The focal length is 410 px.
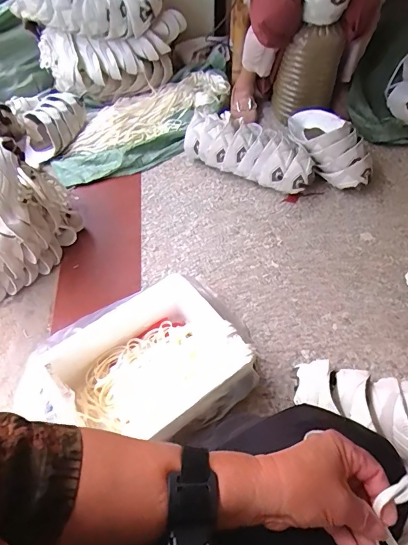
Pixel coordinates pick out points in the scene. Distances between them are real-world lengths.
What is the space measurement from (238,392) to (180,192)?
69.0 centimetres

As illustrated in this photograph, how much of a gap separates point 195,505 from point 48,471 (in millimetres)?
106

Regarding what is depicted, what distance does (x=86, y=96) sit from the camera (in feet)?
4.471

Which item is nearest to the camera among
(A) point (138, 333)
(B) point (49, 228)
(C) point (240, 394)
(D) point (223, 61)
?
(C) point (240, 394)

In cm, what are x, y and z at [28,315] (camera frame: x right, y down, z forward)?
(-44.4, 11.0, 103.1)

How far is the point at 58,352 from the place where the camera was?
773 mm

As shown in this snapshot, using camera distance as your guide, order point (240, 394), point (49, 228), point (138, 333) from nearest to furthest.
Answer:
point (240, 394) < point (138, 333) < point (49, 228)

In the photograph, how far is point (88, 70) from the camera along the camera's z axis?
4.218ft

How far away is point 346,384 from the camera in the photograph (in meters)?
0.769

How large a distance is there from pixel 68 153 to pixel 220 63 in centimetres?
66.2

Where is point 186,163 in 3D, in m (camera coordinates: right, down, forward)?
(-0.055, -0.349, 1.302)

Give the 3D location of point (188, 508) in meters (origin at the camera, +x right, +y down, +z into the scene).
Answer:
(-0.011, 0.171, 0.294)

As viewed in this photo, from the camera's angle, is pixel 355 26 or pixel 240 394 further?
pixel 355 26

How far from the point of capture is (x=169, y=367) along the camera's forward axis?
2.702ft

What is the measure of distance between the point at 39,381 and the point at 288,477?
59.0cm

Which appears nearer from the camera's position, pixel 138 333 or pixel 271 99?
pixel 138 333

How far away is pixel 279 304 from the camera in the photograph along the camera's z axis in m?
1.008

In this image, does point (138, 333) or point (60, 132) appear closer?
point (138, 333)

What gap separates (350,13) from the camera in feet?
3.658

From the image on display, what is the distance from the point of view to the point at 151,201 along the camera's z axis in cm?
121.5

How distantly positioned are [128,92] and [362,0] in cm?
75.0

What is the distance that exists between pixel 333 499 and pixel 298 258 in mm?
825

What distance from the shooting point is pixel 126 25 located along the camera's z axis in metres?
1.216
